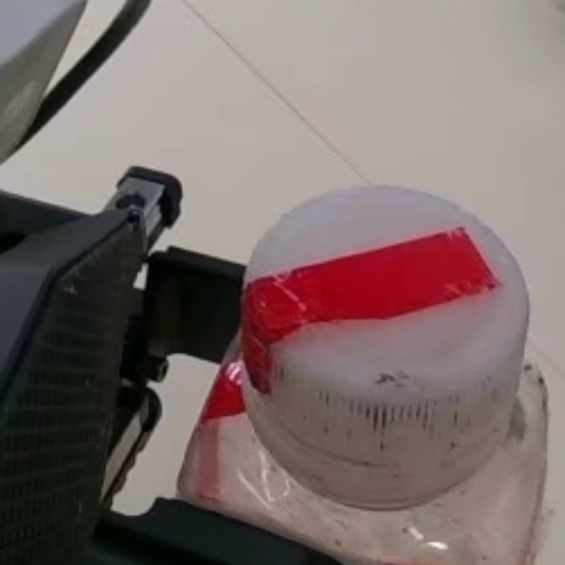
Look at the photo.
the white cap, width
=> Approximately 3.5cm
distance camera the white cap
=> Approximately 10.6cm
